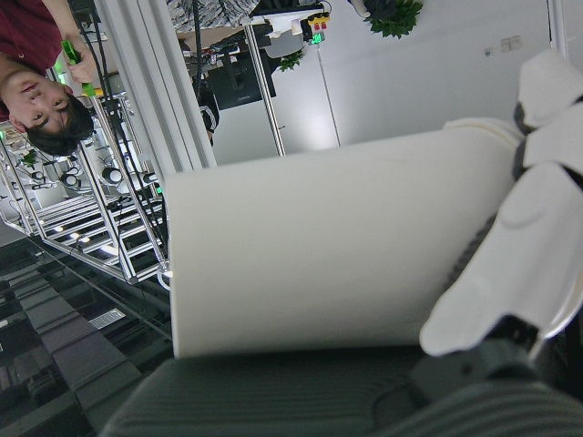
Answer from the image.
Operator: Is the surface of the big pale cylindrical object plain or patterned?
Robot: Plain
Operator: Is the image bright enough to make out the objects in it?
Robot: Yes, the scene is lit well enough to see things clearly.
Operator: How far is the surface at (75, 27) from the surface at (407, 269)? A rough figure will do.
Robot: around 130 centimeters
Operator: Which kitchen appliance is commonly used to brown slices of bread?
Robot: A toaster
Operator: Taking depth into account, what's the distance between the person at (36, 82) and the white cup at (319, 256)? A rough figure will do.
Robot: around 138 centimeters
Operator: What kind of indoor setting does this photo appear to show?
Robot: A lab or workshop
